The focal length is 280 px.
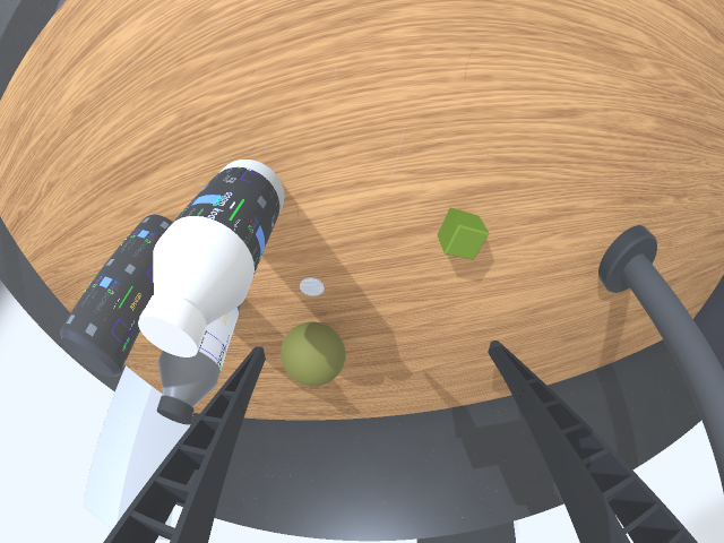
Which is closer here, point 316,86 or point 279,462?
point 316,86

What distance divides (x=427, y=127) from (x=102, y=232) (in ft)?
1.06

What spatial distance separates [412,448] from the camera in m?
0.47

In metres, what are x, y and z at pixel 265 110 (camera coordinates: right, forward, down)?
(-0.062, 0.154, -0.103)

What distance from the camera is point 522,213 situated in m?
0.20

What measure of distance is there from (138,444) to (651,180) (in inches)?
63.87

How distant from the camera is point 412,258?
23.8 centimetres

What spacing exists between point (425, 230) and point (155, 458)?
145.9cm

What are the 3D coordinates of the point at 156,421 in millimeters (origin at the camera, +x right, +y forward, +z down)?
(-946, 934, 691)

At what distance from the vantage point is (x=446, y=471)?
1.383 ft

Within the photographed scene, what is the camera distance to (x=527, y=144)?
0.17 meters

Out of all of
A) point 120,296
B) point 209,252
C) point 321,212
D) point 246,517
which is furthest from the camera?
point 246,517

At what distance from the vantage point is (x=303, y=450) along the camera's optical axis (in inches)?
19.78

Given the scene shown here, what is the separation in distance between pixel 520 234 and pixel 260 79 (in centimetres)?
23.4

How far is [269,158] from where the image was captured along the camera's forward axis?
177 millimetres

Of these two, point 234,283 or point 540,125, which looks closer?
point 234,283

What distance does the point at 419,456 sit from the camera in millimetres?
456
